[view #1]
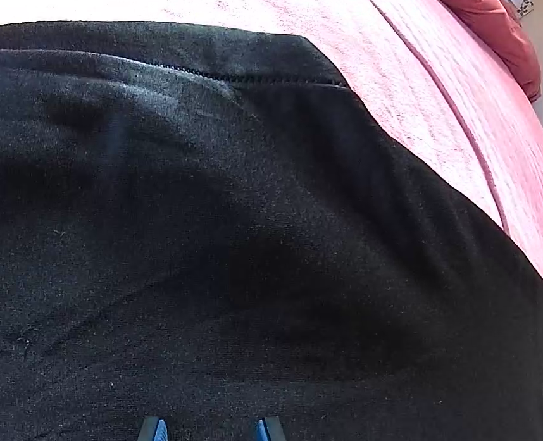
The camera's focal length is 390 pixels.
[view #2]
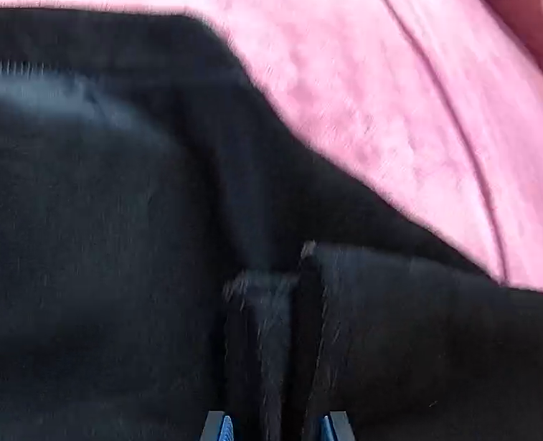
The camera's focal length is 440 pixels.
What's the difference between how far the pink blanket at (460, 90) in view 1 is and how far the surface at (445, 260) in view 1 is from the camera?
0.237 m

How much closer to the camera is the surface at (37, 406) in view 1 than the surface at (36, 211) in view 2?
0.039 m

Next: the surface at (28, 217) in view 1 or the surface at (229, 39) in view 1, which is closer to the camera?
the surface at (28, 217) in view 1

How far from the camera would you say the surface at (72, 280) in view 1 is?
0.112 m

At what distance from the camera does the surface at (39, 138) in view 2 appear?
0.137 m

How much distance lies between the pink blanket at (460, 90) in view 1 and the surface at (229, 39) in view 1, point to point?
0.376 m

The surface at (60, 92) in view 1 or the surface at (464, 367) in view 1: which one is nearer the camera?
the surface at (60, 92) in view 1

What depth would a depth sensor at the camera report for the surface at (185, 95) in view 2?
0.182 m

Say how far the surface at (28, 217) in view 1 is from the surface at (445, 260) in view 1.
0.211 m

